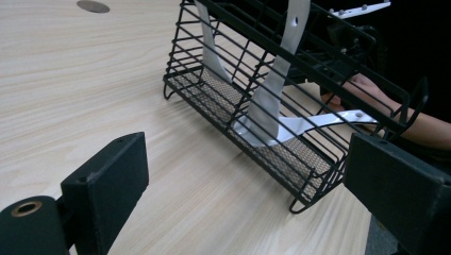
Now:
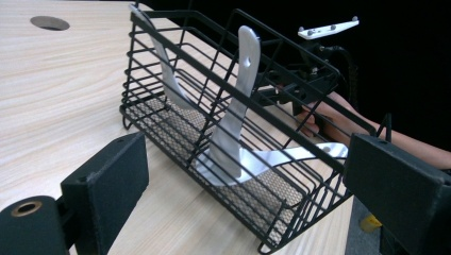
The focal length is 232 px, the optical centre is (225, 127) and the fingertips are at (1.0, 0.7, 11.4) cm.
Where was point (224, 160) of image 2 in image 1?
[265, 121]
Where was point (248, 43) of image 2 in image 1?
[299, 1]
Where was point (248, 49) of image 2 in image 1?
[299, 8]
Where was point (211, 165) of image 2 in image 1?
[251, 125]
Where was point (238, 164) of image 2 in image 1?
[279, 122]
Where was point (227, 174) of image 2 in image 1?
[265, 134]
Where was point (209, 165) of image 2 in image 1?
[249, 125]
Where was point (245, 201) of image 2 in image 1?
[283, 159]
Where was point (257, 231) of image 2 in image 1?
[292, 187]
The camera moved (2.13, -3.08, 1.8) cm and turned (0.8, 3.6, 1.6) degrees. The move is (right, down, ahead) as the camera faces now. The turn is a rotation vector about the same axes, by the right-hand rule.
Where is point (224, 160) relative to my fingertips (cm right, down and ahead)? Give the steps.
In image 1: (265, 121)
Lens distortion: small
Corrected for the turn = (265, 121) rotated by (-0.8, -3.6, -1.6) degrees = (250, 123)
Disparity in y = 123 − 160 = -37 px
Pixels from centre = 123 − 127 = -4 px
Depth = (focal length × move down − pixels from centre × move ahead) / disparity = (232 × (-3.08) − (-4) × 1.8) / (-37) = (-714.56 − (-7.2)) / (-37) = -707.36 / (-37) = 19.1 cm
Right of the camera = (x − centre x) × depth / focal length = (224 − 225) × 19.1 / 232 = -0.1 cm
Down from the camera = (y − centre y) × depth / focal length = (160 − 127) × 19.1 / 232 = 2.7 cm
Offset = (right, down, depth) − fingertips = (-0.1, 2.7, 19.1) − (1.0, 0.7, 11.4) = (-1.1, 2.0, 7.7) cm
Between the fingers? no
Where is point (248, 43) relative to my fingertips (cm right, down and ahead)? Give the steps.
In image 1: (299, 1)
Lens distortion: small
Corrected for the turn = (299, 1) rotated by (-0.8, -3.6, -1.6) degrees = (279, 6)
Disparity in y = 6 − 43 = -37 px
Pixels from centre = 6 − 127 = -121 px
Depth = (focal length × move down − pixels from centre × move ahead) / disparity = (232 × (-3.08) − (-121) × 1.8) / (-37) = (-714.56 − (-217.8)) / (-37) = -496.76 / (-37) = 13.4 cm
Right of the camera = (x − centre x) × depth / focal length = (248 − 225) × 13.4 / 232 = 1.3 cm
Down from the camera = (y − centre y) × depth / focal length = (43 − 127) × 13.4 / 232 = -4.9 cm
Offset = (right, down, depth) − fingertips = (1.3, -4.9, 13.4) − (1.0, 0.7, 11.4) = (0.3, -5.6, 2.0) cm
Between the fingers? no
